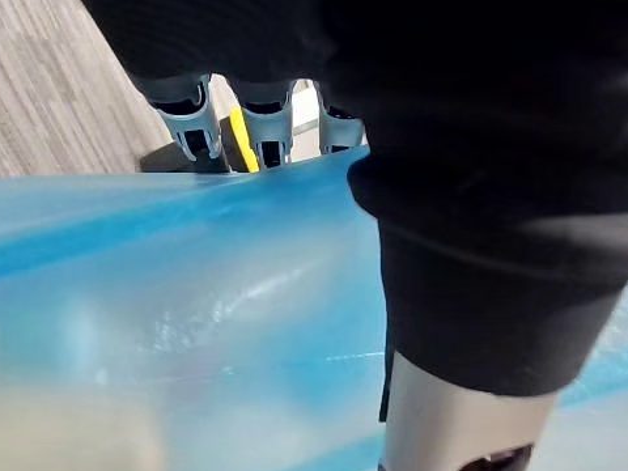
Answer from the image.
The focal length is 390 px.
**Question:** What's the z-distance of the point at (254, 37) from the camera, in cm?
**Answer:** Roughly 7.5 cm.

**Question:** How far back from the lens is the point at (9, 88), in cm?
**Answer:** About 94.4 cm.

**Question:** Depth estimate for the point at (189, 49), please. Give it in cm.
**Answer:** 8.6 cm, roughly.

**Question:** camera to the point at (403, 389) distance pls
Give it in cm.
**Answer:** I'd say 7.0 cm.

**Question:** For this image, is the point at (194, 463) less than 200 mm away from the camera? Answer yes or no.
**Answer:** yes

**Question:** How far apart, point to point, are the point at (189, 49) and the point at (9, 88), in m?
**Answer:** They're about 1.098 m apart.

